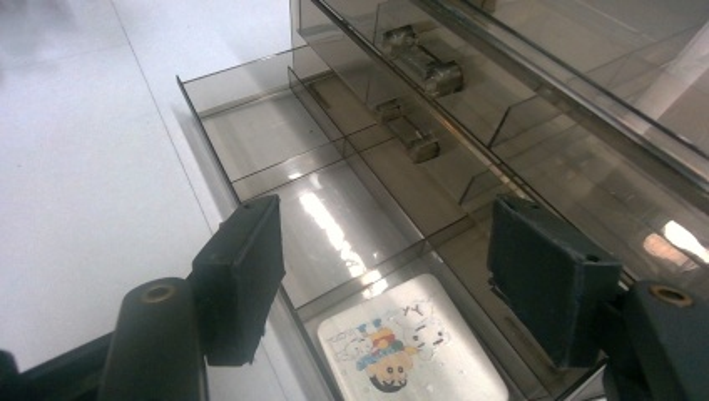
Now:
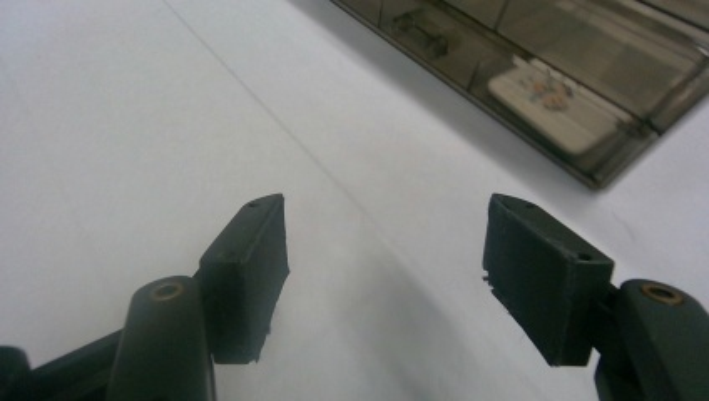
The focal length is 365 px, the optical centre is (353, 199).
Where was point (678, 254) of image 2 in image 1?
out of view
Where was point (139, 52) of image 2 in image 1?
[113, 166]
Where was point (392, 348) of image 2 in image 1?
out of view
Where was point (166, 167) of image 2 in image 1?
[100, 317]
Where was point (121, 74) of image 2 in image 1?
[89, 192]
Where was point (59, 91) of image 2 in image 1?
[25, 209]
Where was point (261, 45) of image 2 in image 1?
[234, 165]
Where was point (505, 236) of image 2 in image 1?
on the gripper
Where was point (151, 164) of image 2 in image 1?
[86, 312]
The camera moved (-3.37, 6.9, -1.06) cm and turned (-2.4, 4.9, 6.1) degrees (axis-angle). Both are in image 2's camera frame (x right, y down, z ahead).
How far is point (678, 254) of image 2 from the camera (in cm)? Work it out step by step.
In image 1: out of view, so can't triangulate
Depth ≈ 14.7 cm
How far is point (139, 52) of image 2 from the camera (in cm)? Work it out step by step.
In image 1: (113, 166)
Lens distortion: small
Corrected for the turn = (113, 166) rotated by (2.4, -4.9, -6.1) degrees = (61, 177)
Shift in y = 177 - 52 = 125 px
Pixels from centre = 177 - 199 = -22 px
Depth = (focal length · move down - pixels from centre · move ahead) / shift = (365 · 6.9 - (-22) · (-1.06)) / 125 = (2518.5 - 23.32) / 125 = 2495.18 / 125 = 20.0 cm
